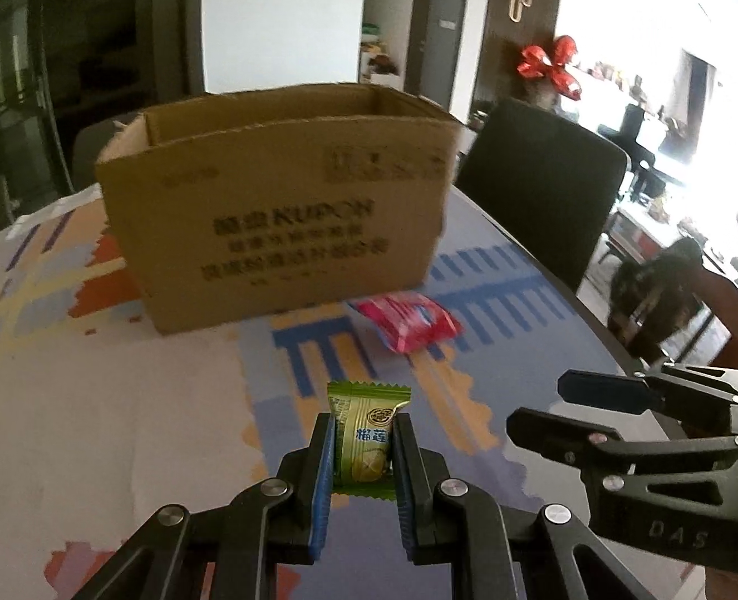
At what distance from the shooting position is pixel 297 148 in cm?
17.7

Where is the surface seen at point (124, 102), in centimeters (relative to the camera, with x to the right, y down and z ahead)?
(-108.7, -94.5, 106.7)

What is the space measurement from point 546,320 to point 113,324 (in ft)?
1.293

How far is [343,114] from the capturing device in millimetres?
300

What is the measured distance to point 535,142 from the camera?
63.7cm

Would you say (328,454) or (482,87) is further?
(482,87)

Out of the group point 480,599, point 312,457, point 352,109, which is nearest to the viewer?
point 480,599

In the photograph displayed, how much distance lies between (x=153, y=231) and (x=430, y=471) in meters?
0.197

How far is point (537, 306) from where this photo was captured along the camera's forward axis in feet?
0.983

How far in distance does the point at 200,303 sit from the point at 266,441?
0.112m

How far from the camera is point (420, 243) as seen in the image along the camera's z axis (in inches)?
10.25

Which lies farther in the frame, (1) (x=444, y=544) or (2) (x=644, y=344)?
(2) (x=644, y=344)

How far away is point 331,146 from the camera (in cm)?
18.3

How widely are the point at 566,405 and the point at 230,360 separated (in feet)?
0.836

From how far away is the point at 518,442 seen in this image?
13.3 cm

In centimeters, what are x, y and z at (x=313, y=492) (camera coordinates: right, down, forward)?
(-1.3, 4.4, 6.9)

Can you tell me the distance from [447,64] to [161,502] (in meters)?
3.509

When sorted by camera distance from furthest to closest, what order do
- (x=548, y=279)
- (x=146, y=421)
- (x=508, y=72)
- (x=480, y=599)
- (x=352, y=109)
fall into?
(x=508, y=72) > (x=548, y=279) > (x=352, y=109) > (x=146, y=421) > (x=480, y=599)

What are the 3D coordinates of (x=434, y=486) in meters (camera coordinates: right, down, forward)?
(0.017, 0.046, 0.075)

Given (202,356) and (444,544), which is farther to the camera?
(202,356)

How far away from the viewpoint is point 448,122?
0.193 metres

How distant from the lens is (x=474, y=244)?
36.5 centimetres

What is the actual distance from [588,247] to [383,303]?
557 mm
